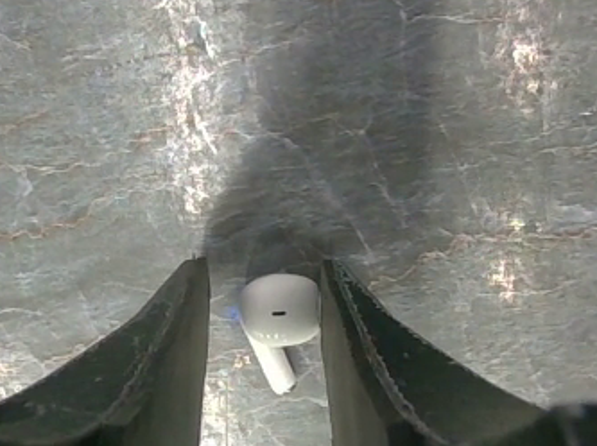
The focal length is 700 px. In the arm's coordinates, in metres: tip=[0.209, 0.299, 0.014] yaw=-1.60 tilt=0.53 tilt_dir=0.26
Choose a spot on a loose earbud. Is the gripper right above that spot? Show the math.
Loose earbud: pixel (278, 310)
Going straight down, the gripper lands at: (269, 266)
Gap right in the image ≈ 0.003 m
Gap up in the image ≈ -0.009 m
Image right, in the arm's axes = (cos(yaw), sin(yaw)) = (cos(-1.60), sin(-1.60)) = (-0.029, -1.000)
Image up, in the arm's axes = (-sin(yaw), cos(yaw)) = (1.000, -0.029)
Move = gap right · image right + gap up · image up = 0.003 · (-0.029, -1.000) + (-0.009) · (1.000, -0.029) = (-0.009, -0.003) m
Goal = tip + move = (0.209, 0.299) + (-0.009, -0.003) = (0.200, 0.296) m
Distance to move = √((-0.009)² + (-0.003)²) = 0.009 m
Lined up (within 0.02 m)? 0.009 < 0.02, so yes
